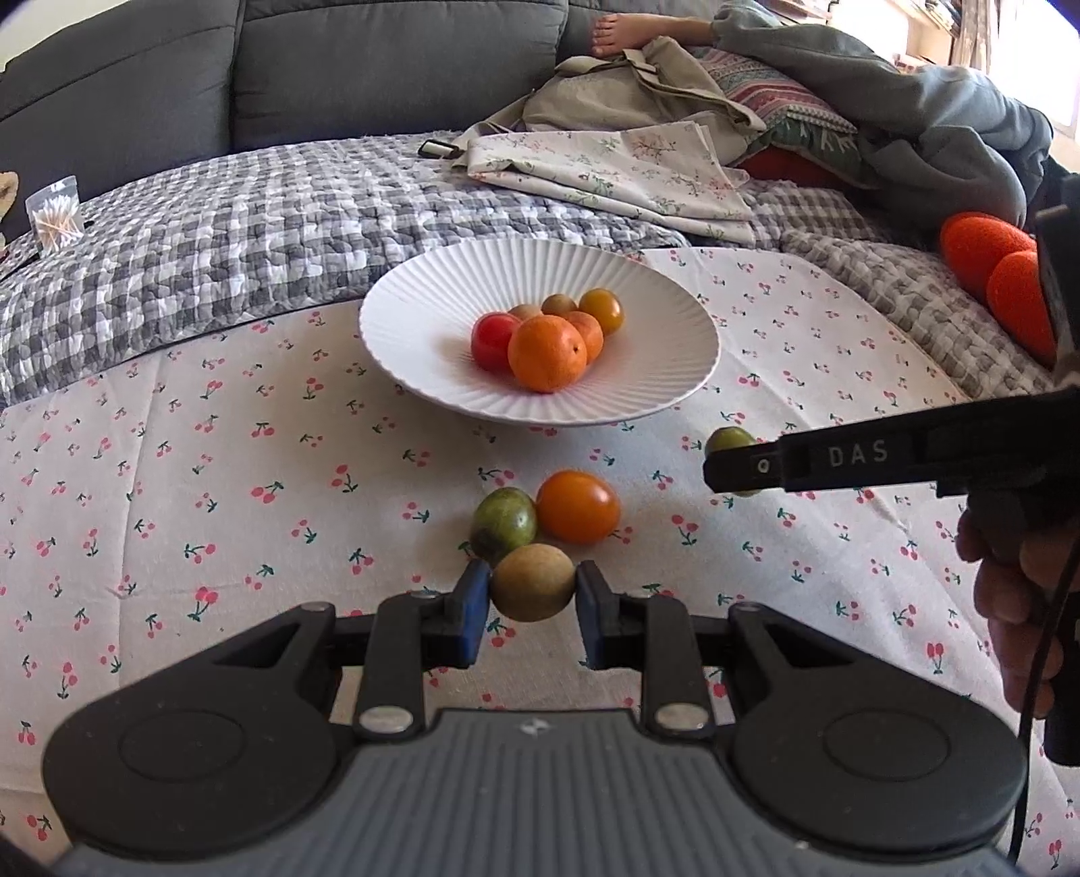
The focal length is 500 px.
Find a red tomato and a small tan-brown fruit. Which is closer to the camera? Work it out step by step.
Red tomato: at (492, 338), depth ≈ 27.8 cm
Small tan-brown fruit: at (532, 581), depth ≈ 14.0 cm
Compare the depths: 14.0 < 27.8
Closer to the camera: small tan-brown fruit
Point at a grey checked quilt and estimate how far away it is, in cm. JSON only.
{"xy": [202, 223], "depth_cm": 32.7}
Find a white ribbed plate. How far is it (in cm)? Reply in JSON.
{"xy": [419, 336], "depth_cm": 28.6}
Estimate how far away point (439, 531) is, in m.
0.220
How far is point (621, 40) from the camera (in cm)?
61.8
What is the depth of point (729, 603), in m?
0.201
